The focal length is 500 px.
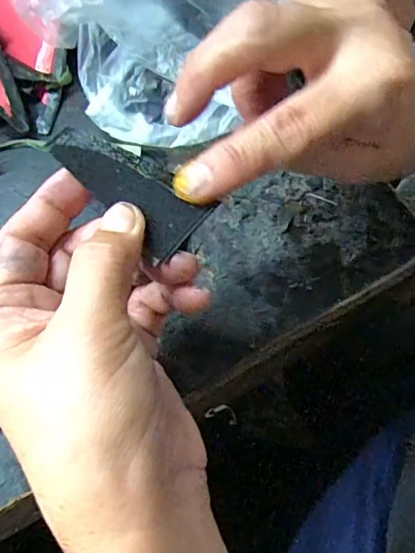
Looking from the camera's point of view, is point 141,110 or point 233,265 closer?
point 233,265

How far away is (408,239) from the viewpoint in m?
0.273

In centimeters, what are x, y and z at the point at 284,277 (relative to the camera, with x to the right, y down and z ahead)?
(4.0, 0.1, 26.0)

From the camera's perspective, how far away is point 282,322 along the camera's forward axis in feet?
0.825

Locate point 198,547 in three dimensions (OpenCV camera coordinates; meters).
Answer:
(-0.003, 0.085, 0.155)

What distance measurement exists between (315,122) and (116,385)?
0.112 metres

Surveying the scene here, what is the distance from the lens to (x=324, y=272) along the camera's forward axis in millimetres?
262

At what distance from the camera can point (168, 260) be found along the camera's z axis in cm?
18.0

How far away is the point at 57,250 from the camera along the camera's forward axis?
0.628 ft

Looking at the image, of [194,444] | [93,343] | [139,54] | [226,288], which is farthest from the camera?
[139,54]

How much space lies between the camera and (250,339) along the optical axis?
0.816ft

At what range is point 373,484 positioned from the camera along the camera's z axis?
0.296m

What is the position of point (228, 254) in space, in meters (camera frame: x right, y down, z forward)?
(0.011, -0.012, 0.266)

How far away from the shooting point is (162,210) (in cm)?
18.6

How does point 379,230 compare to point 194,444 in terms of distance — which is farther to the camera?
point 379,230

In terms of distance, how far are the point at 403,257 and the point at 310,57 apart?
0.423 feet

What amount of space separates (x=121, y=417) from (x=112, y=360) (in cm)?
1.7

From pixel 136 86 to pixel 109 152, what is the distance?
0.114m

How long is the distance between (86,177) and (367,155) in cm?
11.1

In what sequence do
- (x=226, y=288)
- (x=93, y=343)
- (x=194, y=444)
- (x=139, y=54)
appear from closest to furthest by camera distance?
1. (x=93, y=343)
2. (x=194, y=444)
3. (x=226, y=288)
4. (x=139, y=54)

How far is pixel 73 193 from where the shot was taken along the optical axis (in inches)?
7.43

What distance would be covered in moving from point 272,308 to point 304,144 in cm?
9.7

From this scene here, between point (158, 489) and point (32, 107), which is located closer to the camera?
point (158, 489)
